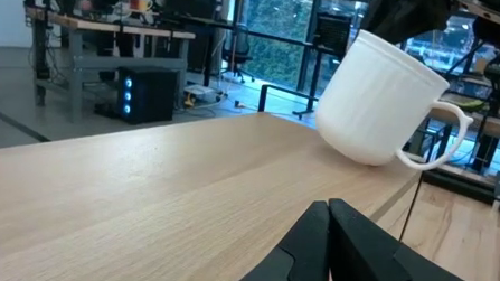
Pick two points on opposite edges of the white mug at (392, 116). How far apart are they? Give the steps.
Actual size ≈ 8.8 cm
Endpoints: (363, 164), (424, 65)
Apparent size = √((424 − 363)² + (164 − 65)²) = 116 px
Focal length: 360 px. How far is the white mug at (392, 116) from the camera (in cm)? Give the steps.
Depth = focal length × actual size ÷ apparent size = 360 × 8.8 ÷ 116 = 27.3 cm
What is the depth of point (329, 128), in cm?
28.6
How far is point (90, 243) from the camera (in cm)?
15.6
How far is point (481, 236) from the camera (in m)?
0.569
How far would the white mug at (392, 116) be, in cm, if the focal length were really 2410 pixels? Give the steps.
Depth = focal length × actual size ÷ apparent size = 2410 × 8.8 ÷ 116 = 182.8 cm
